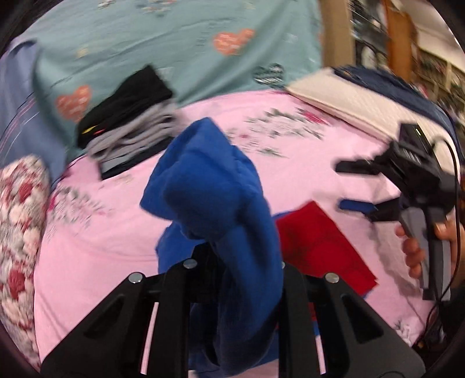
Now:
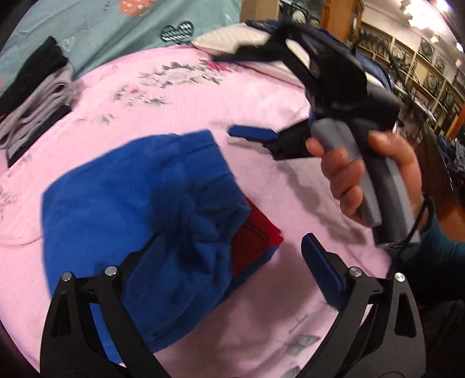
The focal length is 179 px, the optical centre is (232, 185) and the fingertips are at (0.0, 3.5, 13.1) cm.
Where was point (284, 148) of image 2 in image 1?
[377, 218]
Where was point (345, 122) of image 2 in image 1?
[421, 209]
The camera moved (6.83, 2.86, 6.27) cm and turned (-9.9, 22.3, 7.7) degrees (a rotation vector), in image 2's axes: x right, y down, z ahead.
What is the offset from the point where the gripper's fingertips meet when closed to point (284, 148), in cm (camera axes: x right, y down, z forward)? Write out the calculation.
Same point in image 1: (377, 218)
Lens distortion: too large to triangulate
Depth by eye ≈ 20.2 cm
Right of the camera ≈ 6.1 cm
Down from the camera ≈ -4.3 cm
Offset = (right, down, depth) − fingertips = (6.1, -4.3, 20.2) − (0.0, 3.5, 13.1) = (6.1, -7.8, 7.1) cm
Between the fingers? no
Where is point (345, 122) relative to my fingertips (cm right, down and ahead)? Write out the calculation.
Same point in image 1: (421, 209)
Lens distortion: too large to triangulate
Depth by eye ≈ 12.0 cm
Right of the camera ≈ 9.3 cm
Down from the camera ≈ -5.2 cm
Offset = (right, down, depth) − fingertips = (9.3, -5.2, 12.0) − (0.0, 3.5, 13.1) = (9.3, -8.7, -1.1) cm
Between the fingers? no
